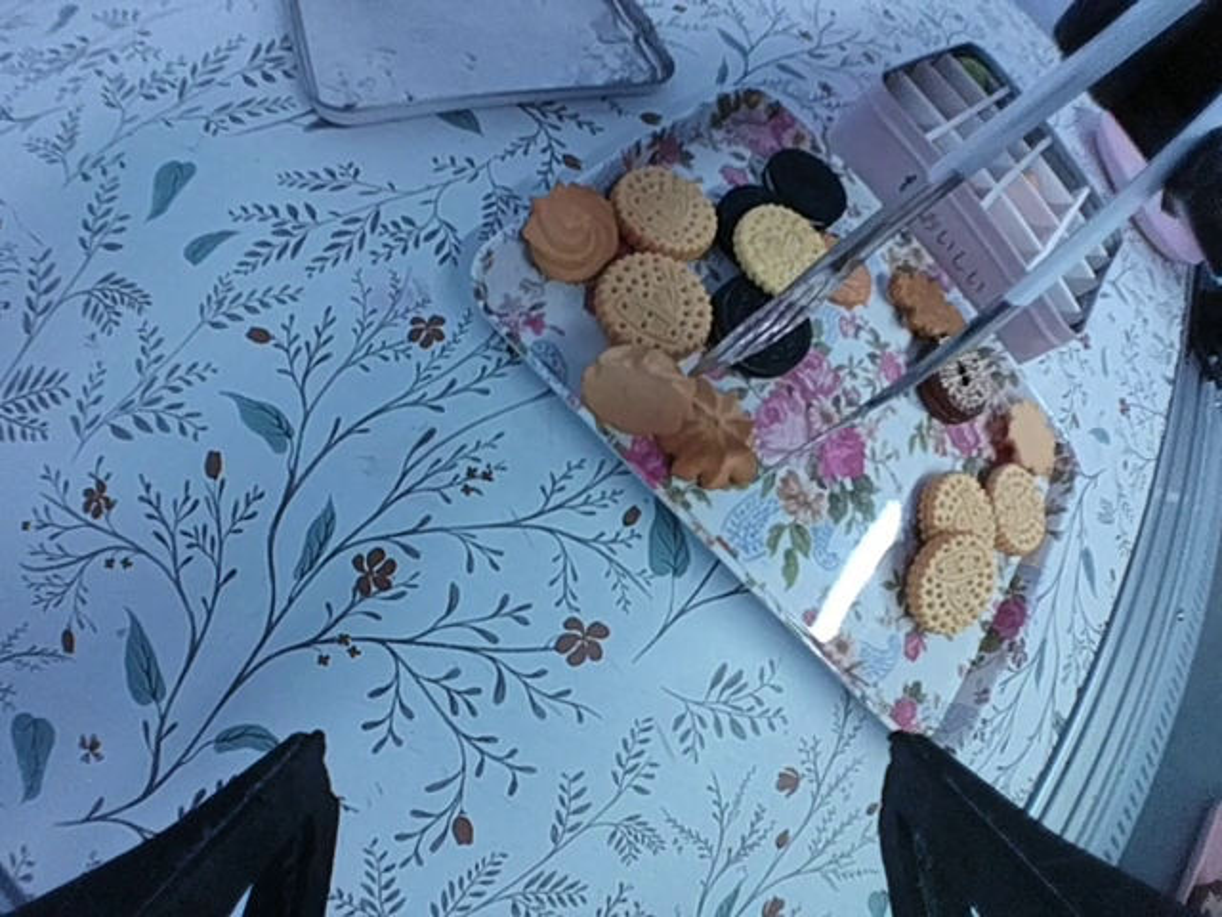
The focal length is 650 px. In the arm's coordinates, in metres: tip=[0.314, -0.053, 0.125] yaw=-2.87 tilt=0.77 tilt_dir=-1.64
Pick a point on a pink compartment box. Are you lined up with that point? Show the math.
Pink compartment box: at (1007, 218)
Going straight down, the gripper lands at: (497, 695)
Error right in the image ~ 0.264 m
Error up in the image ~ 0.232 m
Image right, in the arm's axes = (cos(yaw), sin(yaw)) = (cos(-2.87), sin(-2.87)) = (-0.963, -0.268)
Image up, in the arm's axes = (-sin(yaw), cos(yaw)) = (0.268, -0.963)
Move = error right * image right + error up * image up = 0.264 * (-0.963, -0.268) + 0.232 * (0.268, -0.963) = (-0.192, -0.294) m
Goal = tip + move = (0.314, -0.053) + (-0.192, -0.294) = (0.122, -0.347) m
Length of the move = sqrt((-0.192)**2 + (-0.294)**2) = 0.351 m
Lined up (within 0.02 m)? 0.351 >= 0.02, so no
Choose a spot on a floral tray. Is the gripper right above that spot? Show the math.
Floral tray: at (821, 535)
Going straight down, the gripper lands at: (497, 695)
Error right in the image ~ 0.132 m
Error up in the image ~ 0.059 m
Image right, in the arm's axes = (cos(yaw), sin(yaw)) = (cos(-2.87), sin(-2.87)) = (-0.963, -0.268)
Image up, in the arm's axes = (-sin(yaw), cos(yaw)) = (0.268, -0.963)
Move = error right * image right + error up * image up = 0.132 * (-0.963, -0.268) + 0.059 * (0.268, -0.963) = (-0.111, -0.092) m
Goal = tip + move = (0.314, -0.053) + (-0.111, -0.092) = (0.203, -0.145) m
Length of the move = sqrt((-0.111)**2 + (-0.092)**2) = 0.144 m
Lined up (within 0.02 m)? 0.144 >= 0.02, so no
